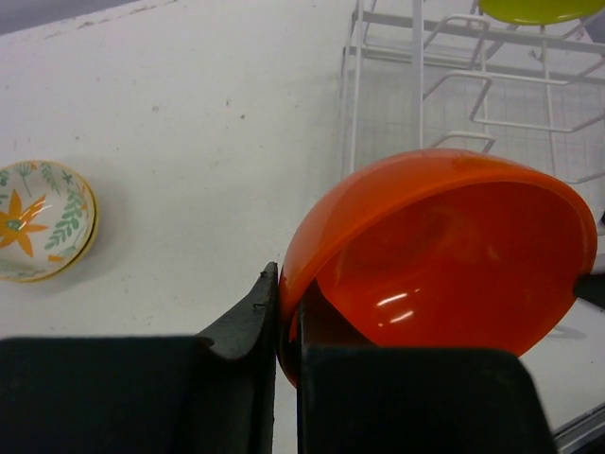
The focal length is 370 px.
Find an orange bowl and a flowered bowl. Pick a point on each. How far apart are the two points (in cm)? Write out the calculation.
Orange bowl: pixel (438, 248), depth ≈ 16.5 cm
Flowered bowl: pixel (47, 202), depth ≈ 40.0 cm
Gap in the image plane ≈ 34.6 cm
Depth gap = 40.0 − 16.5 = 23.5 cm
Distance = √(gap in the image plane² + depth gap²) = √(34.6² + 23.5²) = 41.8 cm
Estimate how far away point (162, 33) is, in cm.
47.9
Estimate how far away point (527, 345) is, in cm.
14.8
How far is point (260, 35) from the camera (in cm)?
49.3
